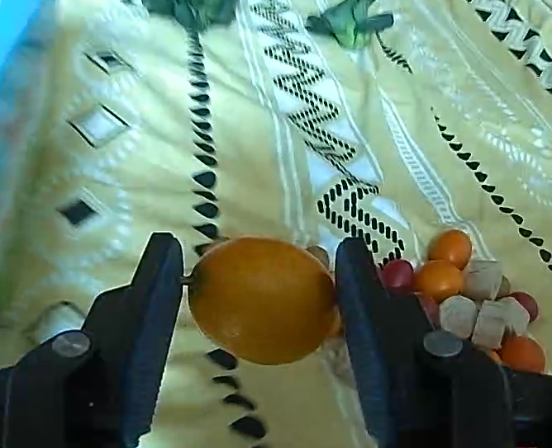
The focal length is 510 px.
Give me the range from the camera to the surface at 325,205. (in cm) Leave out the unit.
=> 40.7
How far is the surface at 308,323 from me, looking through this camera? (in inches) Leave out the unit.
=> 4.7
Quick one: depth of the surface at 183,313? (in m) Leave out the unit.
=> 0.297
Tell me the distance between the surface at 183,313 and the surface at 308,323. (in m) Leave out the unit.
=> 0.189
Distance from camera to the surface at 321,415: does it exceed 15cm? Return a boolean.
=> true
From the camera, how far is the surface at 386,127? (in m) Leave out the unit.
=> 0.545
